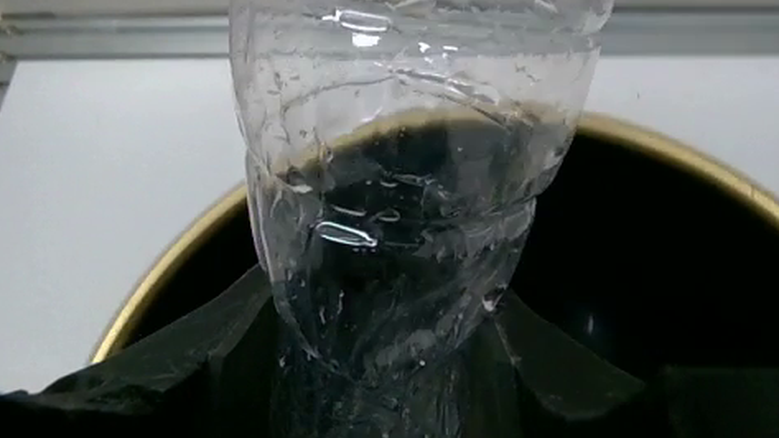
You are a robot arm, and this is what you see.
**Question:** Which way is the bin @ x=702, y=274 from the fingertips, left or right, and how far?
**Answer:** right by 98 mm

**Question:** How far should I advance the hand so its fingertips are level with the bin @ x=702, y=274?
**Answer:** 27 mm

